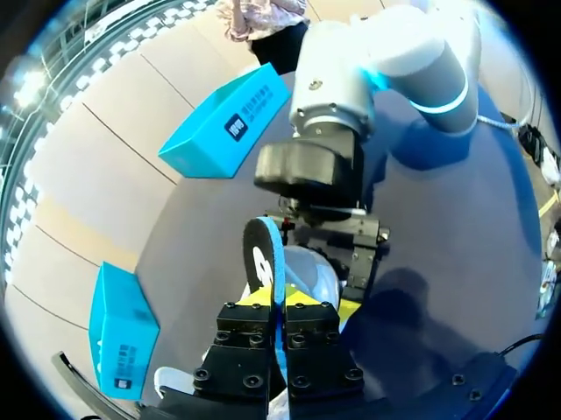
1. Distance of the pale shoe at x=312, y=272 from the lens (cm)? No need to be exact.
13cm
2. Could you check which is nearer to the camera, the surface at x=388, y=153 or the surface at x=334, y=122?
The surface at x=334, y=122
3. Is the surface at x=372, y=140 more distant from the camera than 60cm? Answer yes or no.
No
4. Tell me the distance between the camera and the surface at x=231, y=311. Give it in cm. No need to be exact.
8cm
5. Would you say the surface at x=327, y=276 or the surface at x=340, y=238 is farther from the camera?
The surface at x=340, y=238
6. Guess how far the surface at x=328, y=340 is from the lens. Give it in cm. No need to be exact.
6cm
7. what's the real distance the surface at x=334, y=122 to the surface at x=372, y=140
Give it in cm. No need to be exact.
17cm
8. Could you tell me how far apart the pale shoe at x=312, y=272 and the surface at x=231, y=311 really are (cm)? No need to be exact.
7cm
